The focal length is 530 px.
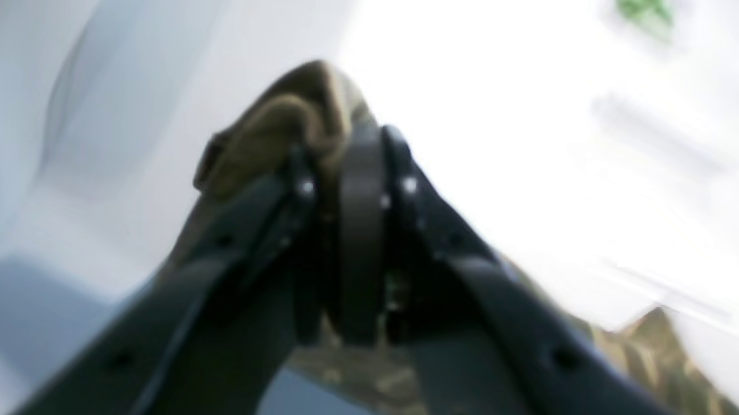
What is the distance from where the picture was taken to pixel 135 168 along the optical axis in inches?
13.69

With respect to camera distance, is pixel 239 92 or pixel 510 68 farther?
pixel 510 68

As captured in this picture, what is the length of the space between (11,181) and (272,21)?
241 mm

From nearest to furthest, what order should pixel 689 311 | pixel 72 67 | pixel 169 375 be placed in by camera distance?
pixel 169 375, pixel 72 67, pixel 689 311

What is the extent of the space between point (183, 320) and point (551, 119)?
0.553m

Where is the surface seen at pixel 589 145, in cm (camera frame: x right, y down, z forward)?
(23.4, -6.7, 57.4)

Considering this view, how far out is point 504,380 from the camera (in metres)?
0.066

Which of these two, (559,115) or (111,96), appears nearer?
(111,96)

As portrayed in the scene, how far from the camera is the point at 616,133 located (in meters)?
0.605

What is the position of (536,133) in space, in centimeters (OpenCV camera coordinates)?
(17.0, -7.6, 54.6)

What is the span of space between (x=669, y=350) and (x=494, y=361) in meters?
0.493

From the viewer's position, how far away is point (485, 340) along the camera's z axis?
7.0cm

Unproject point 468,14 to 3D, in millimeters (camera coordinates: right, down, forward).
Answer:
(108, -213, 579)

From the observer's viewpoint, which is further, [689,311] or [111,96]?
[689,311]

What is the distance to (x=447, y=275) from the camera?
0.265 ft

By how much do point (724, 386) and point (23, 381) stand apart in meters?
0.553

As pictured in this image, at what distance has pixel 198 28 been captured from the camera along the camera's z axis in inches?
16.19

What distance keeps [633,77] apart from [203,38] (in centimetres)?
53.5

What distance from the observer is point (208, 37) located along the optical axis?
41.2 cm

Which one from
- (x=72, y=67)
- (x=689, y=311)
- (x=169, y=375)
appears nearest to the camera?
(x=169, y=375)

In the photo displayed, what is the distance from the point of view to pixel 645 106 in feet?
2.152

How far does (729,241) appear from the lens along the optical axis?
605mm

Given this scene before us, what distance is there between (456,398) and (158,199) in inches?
12.15
